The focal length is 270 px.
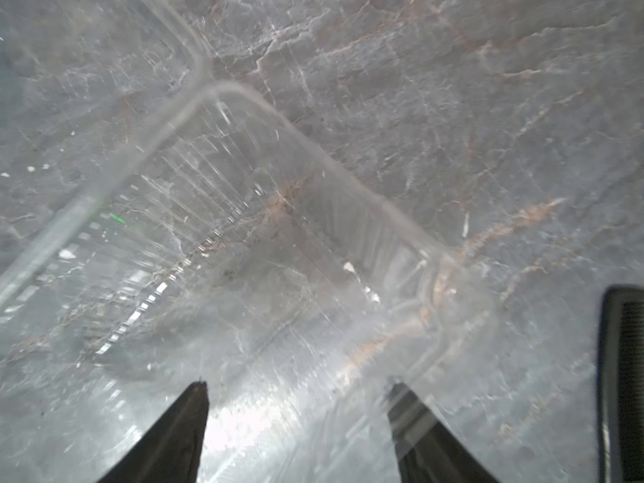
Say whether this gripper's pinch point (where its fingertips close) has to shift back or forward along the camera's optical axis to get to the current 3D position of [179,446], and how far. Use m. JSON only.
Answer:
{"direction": "back", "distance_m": 0.025}

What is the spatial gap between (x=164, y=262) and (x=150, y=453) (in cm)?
11.0

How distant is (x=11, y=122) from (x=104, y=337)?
12.1 cm

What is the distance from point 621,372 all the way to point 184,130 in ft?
1.049

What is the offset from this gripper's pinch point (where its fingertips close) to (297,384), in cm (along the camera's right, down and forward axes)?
(-0.9, 3.1, 7.0)

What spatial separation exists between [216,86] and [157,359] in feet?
0.498

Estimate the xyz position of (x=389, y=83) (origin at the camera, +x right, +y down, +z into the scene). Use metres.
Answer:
(0.041, -0.091, 0.172)

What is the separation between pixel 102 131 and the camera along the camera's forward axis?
0.471ft

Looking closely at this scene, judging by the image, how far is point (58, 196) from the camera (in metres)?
0.140

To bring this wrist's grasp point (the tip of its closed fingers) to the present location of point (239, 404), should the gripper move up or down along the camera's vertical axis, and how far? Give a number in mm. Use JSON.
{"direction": "down", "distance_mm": 40}

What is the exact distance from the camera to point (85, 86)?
0.465 ft

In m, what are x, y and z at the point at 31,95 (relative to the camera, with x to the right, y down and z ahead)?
(-0.160, -0.075, 0.137)

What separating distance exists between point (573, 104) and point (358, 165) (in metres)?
0.154

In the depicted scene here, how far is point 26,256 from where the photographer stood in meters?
0.138

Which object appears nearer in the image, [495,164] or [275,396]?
[275,396]

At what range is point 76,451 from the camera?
14.3 centimetres

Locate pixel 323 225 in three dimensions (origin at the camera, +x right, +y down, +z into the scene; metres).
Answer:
(0.000, -0.009, 0.166)

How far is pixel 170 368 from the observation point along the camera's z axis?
0.152 meters

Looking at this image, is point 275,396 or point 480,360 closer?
point 275,396

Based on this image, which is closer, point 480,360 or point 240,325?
point 240,325

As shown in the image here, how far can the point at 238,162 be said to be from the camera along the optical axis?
6.17 inches

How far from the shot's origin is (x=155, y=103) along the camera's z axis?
0.148 metres

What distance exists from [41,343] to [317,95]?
206mm

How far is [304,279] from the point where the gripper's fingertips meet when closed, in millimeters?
76

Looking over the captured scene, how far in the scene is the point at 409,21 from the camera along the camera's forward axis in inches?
6.84
